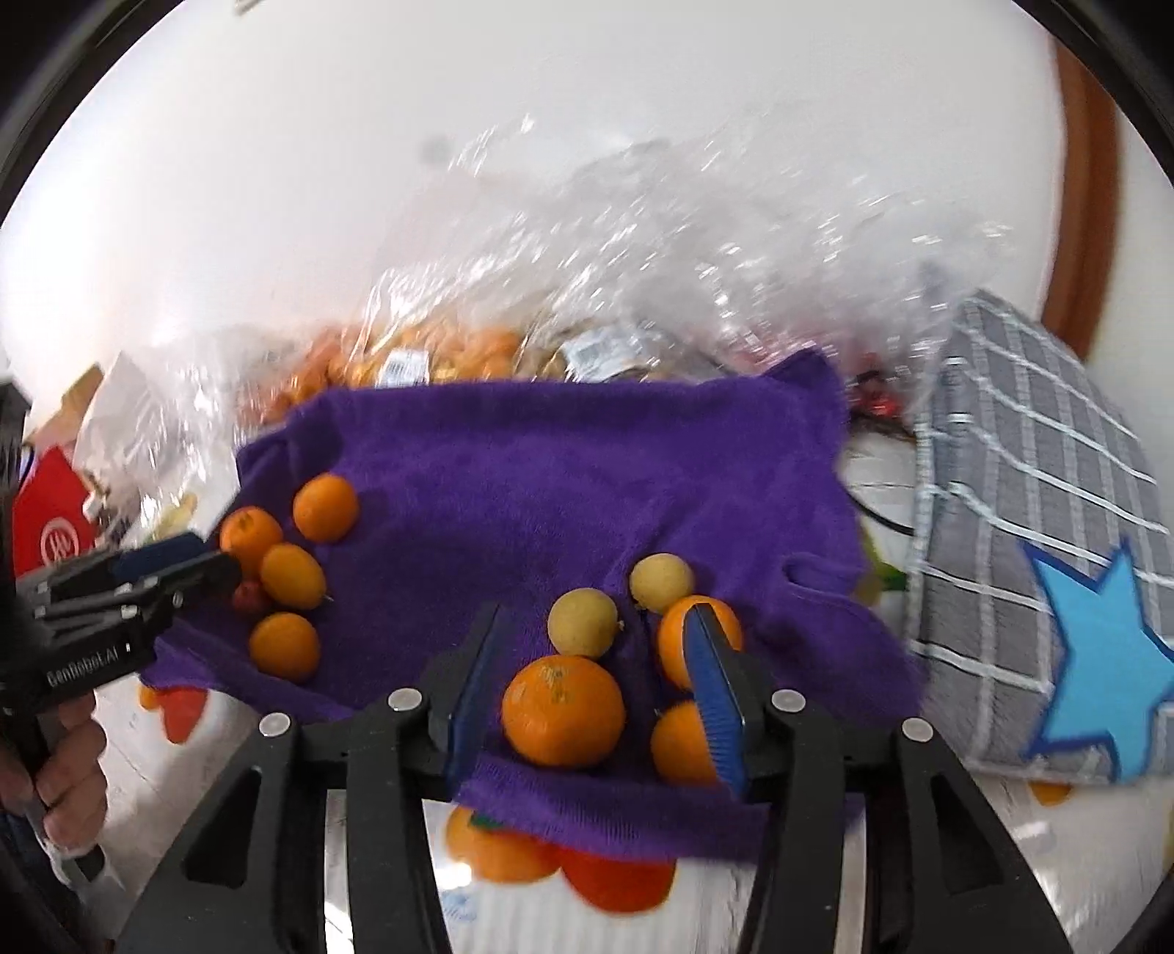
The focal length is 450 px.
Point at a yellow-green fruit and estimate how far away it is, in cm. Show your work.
Location: (662, 581)
Edge pixels: (635, 598), (687, 563)
Size in the image = √((687 - 635)² + (598 - 563)²) = 63 px
Real size ≈ 2.5 cm
Depth = focal length × real size / size in the image = 450 × 2.5 / 63 = 17.9 cm
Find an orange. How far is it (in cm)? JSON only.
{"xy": [564, 713], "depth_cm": 13.1}
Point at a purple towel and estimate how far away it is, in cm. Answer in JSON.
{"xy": [515, 494], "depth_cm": 24.3}
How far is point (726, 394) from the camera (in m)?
0.24
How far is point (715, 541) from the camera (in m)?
0.20
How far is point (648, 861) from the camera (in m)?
0.12
